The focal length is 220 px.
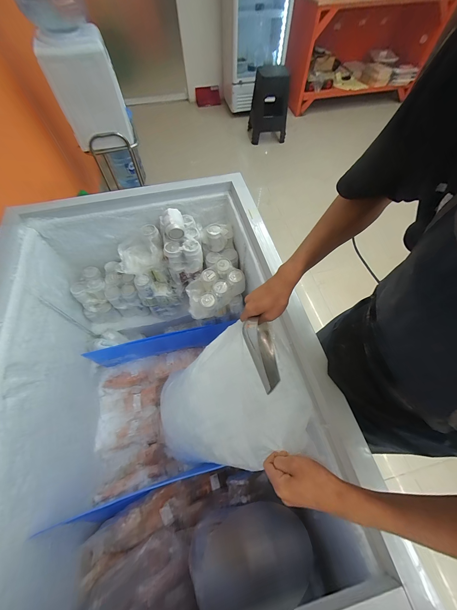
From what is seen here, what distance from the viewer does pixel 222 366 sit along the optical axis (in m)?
0.511

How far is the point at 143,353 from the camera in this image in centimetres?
97.4

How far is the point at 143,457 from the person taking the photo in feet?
2.808

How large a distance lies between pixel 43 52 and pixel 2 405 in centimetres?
131.3

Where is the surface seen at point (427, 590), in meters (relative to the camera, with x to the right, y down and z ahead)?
(0.338, 0.485, 0.379)

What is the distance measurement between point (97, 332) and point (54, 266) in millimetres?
322

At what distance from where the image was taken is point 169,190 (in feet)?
2.593

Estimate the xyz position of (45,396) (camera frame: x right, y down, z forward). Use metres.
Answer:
(-0.557, 0.278, 0.678)

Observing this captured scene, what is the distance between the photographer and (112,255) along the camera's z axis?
95.4cm

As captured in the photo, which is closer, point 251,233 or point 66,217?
point 251,233

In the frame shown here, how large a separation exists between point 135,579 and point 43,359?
0.690m

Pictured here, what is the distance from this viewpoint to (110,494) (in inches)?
30.59

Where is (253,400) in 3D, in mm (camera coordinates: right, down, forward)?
(53, 203, 474)

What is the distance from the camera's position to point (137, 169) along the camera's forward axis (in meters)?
1.580

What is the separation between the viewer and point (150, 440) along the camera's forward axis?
0.878m

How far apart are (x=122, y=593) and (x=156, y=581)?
12.2 cm

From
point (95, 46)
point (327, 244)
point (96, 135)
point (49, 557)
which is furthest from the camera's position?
point (96, 135)

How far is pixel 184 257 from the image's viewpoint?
0.787m

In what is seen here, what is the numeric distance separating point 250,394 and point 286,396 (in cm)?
7.7

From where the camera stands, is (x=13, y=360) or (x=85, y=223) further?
(x=85, y=223)

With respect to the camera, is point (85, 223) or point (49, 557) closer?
point (49, 557)

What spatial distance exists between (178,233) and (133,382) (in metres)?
0.670

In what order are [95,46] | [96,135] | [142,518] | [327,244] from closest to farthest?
[327,244]
[142,518]
[95,46]
[96,135]
